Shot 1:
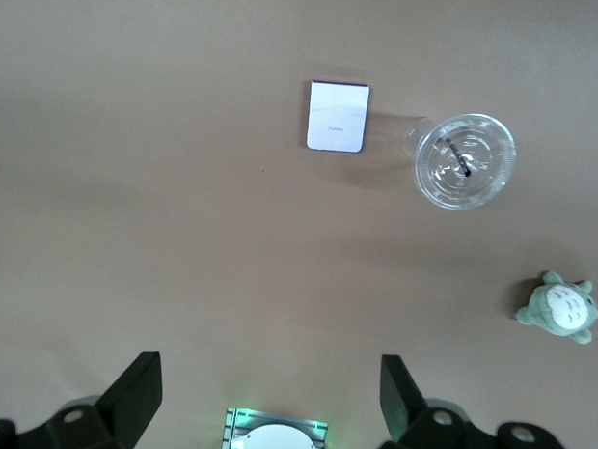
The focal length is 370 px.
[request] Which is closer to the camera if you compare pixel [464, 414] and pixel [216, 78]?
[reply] Pixel [216, 78].
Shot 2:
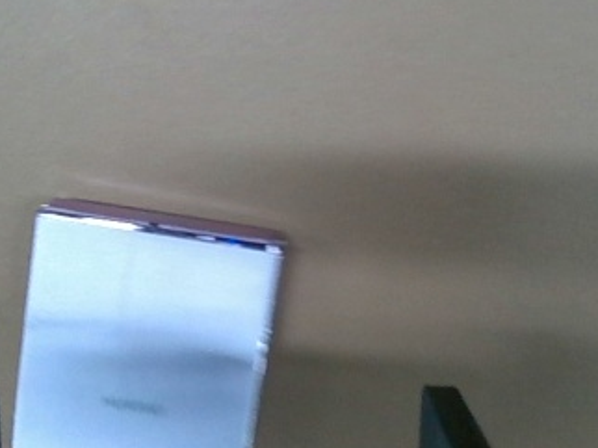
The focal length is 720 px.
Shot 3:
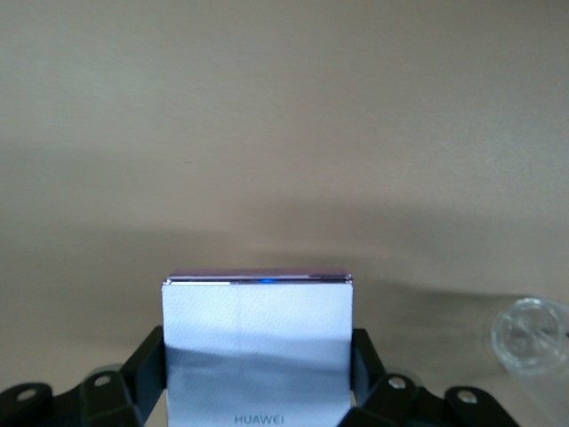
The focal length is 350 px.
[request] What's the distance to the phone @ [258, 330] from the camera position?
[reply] Approx. 136 millimeters.
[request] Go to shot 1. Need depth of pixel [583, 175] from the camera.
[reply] Approx. 517 millimeters.
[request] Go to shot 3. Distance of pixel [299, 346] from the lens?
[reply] Approx. 137 millimeters.
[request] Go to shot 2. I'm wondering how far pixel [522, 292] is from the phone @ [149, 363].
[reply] Approx. 118 millimeters.
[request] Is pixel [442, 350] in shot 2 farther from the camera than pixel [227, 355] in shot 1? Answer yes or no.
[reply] No.
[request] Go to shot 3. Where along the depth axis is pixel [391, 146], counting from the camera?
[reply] Approx. 237 millimeters.
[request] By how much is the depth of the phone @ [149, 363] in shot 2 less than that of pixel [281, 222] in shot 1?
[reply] 338 millimeters.
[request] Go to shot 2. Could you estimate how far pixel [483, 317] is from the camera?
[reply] Approx. 234 millimeters.
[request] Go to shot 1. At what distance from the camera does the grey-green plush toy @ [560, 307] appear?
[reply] Approx. 530 millimeters.
